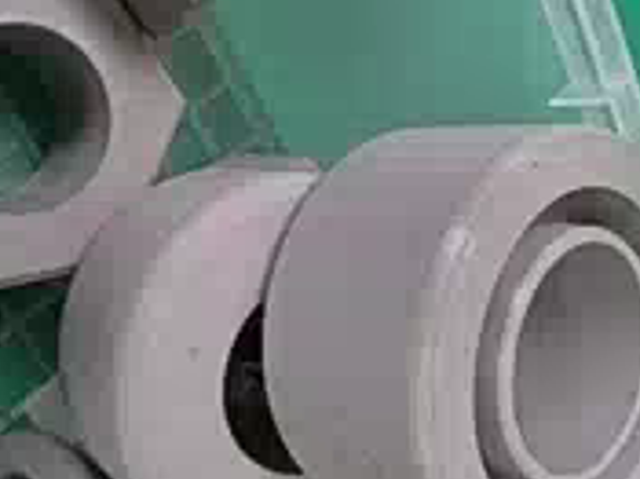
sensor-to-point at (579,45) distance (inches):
7.7
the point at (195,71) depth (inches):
11.3
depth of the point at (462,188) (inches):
6.2
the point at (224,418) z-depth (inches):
7.8
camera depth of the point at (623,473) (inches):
7.5
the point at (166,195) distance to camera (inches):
7.7
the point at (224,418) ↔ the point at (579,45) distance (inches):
4.9
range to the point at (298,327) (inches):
6.7
